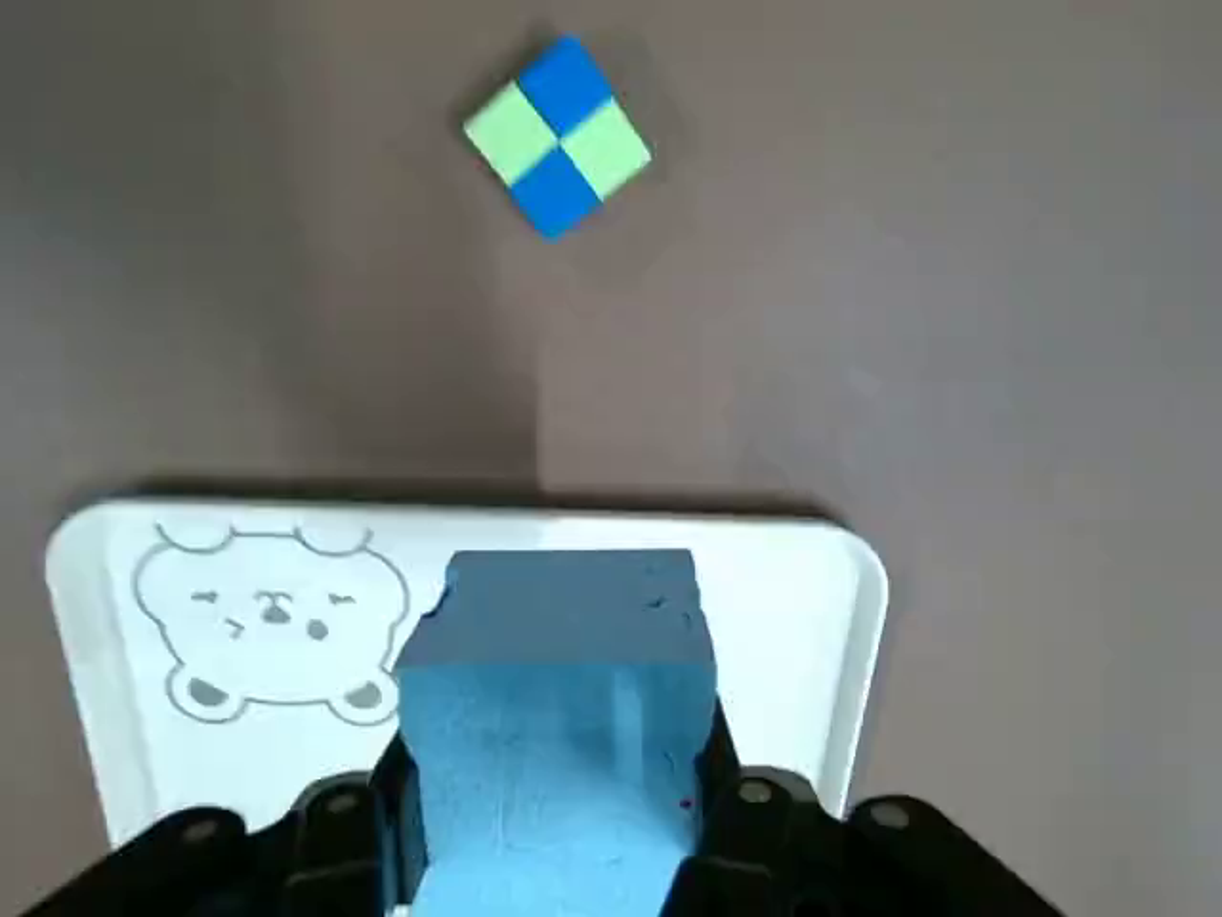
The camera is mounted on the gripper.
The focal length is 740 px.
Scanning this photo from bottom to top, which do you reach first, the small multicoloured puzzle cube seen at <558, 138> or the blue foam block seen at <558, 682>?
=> the blue foam block
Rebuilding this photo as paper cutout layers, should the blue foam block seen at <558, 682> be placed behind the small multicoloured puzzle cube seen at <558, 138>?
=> no
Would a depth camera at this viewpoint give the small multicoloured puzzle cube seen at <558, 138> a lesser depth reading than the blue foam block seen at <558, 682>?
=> no
